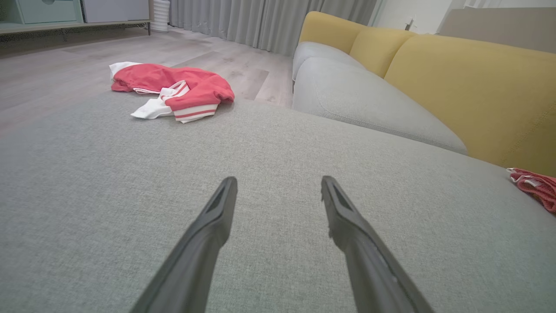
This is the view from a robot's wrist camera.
Question: What is the range offset of point <374, 204> behind point <273, 270>?
A: 15.7 centimetres
B: 7.8 centimetres
C: 31.7 centimetres
D: 63.9 centimetres
Answer: B: 7.8 centimetres

Question: Checking: how far is point <376, 161> from my camera right now?
A: 17.6 centimetres
B: 33.0 centimetres
Answer: B: 33.0 centimetres

Question: Can you tell me whether point <312, 192> or point <403, 85> is closer to the camera?
A: point <403, 85>
B: point <312, 192>
Answer: B: point <312, 192>

Question: i need the depth for point <266, 83>
A: 319.7 centimetres
B: 190.9 centimetres
Answer: B: 190.9 centimetres

Question: Distance between point <312, 192> and point <374, 204> please
A: 12.4 centimetres
B: 4.6 centimetres
C: 7.5 centimetres
D: 20.5 centimetres
Answer: C: 7.5 centimetres

Question: Could you tell me how far apart point <273, 270> and point <376, 161> really are?
A: 11.6 centimetres
B: 24.2 centimetres
Answer: B: 24.2 centimetres

